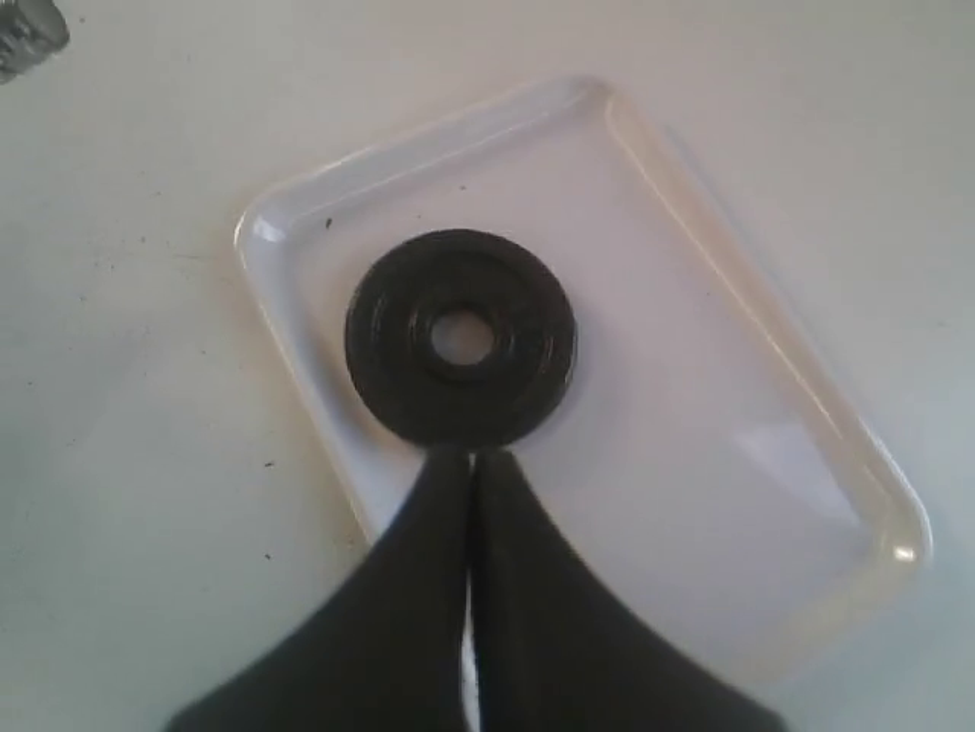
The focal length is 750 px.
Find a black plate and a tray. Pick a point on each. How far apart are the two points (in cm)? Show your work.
Black plate: pixel (460, 337), depth ≈ 29.3 cm
Tray: pixel (762, 459), depth ≈ 28.4 cm
Gap in the image plane ≈ 12.3 cm
Depth gap = 29.3 - 28.4 = 0.9 cm
Straight-line distance = √(gap in the image plane² + depth gap²) = √(12.3² + 0.9²) = 12.3 cm
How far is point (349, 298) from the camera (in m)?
0.297
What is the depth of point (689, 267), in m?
0.311
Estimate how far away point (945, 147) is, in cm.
34.6
